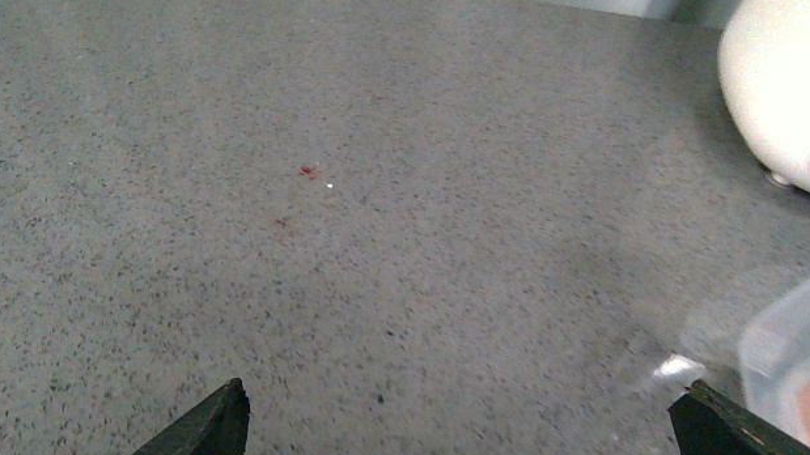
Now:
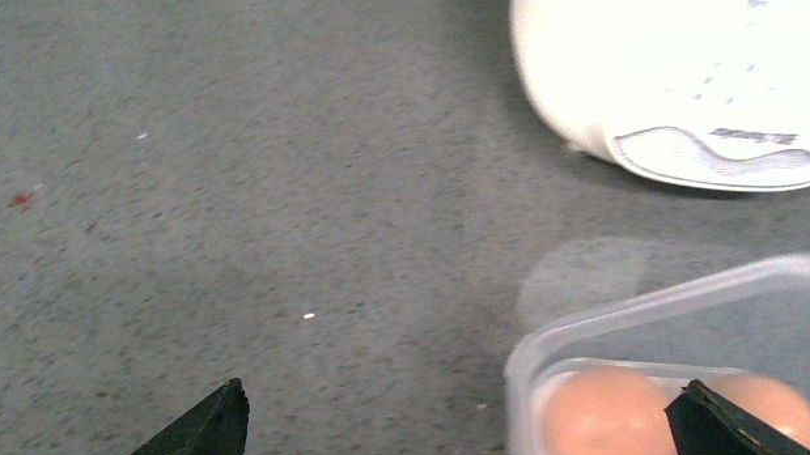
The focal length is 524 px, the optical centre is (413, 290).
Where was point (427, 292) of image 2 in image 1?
[652, 288]
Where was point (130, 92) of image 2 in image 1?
[379, 92]
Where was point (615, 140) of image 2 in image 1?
out of view
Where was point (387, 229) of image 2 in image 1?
[611, 231]
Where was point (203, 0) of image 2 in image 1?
[427, 21]
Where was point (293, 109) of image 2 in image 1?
[516, 120]
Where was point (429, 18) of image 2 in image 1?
[628, 52]
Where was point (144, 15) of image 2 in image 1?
[381, 29]
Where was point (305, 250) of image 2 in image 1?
[542, 239]
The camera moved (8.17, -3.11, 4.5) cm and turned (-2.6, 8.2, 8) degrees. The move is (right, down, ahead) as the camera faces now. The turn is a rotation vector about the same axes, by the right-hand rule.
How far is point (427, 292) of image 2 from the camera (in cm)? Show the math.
Match in image 1: (652, 288)
Lens distortion: small
With the camera's turn undone = (652, 288) rotated by (2.6, -8.2, -8) degrees = (563, 238)
Parallax in x = 563 − 427 = 136 px
Pixels from centre = 563 − 413 = 150 px
Depth = (focal length × move right − pixels from centre × move ahead) ÷ parallax = (524 × 8.17 − 150 × 4.5) ÷ 136 = (4281.08 − 675) ÷ 136 = 3606.08 ÷ 136 = 26.5 cm
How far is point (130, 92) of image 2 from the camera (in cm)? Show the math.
Match in image 1: (379, 92)
Lens distortion: small
With the camera's turn undone = (379, 92) rotated by (2.6, -8.2, -8) degrees = (271, 72)
Parallax in x = 271 − 130 = 141 px
Pixels from centre = 271 − 413 = -142 px
Depth = (focal length × move right − pixels from centre × move ahead) ÷ parallax = (524 × 8.17 − (-142) × 4.5) ÷ 141 = (4281.08 − (-639)) ÷ 141 = 4920.08 ÷ 141 = 34.9 cm
